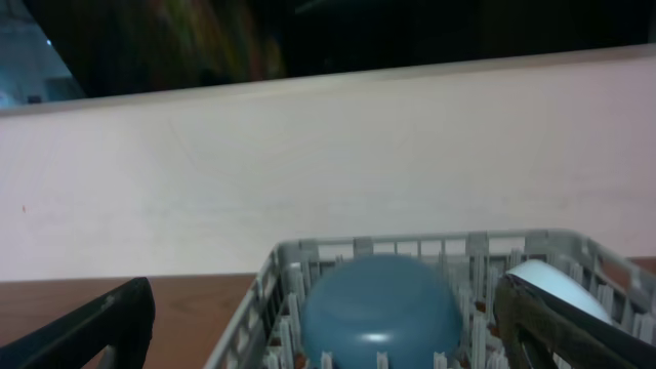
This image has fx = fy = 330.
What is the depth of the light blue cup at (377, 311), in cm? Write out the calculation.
Physical size ≈ 17.6 cm
Edges: (302, 311), (458, 311)
Apparent size = 458 - 302 = 156 px
Distance = focal length * physical size / apparent size = 330 * 17.6 / 156 = 37.2 cm
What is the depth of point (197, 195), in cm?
66.1
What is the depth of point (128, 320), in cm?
7.8
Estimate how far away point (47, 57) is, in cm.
64.6
